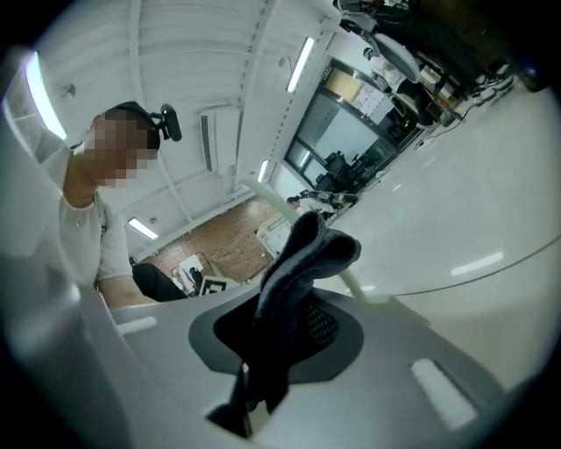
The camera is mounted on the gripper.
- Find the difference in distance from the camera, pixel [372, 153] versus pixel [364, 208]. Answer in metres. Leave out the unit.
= 1.48
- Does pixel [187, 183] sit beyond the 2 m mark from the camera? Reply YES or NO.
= YES
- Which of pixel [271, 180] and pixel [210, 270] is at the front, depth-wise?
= pixel [210, 270]
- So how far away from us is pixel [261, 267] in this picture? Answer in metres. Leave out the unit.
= 3.88
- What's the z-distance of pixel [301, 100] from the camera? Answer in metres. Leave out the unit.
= 2.83
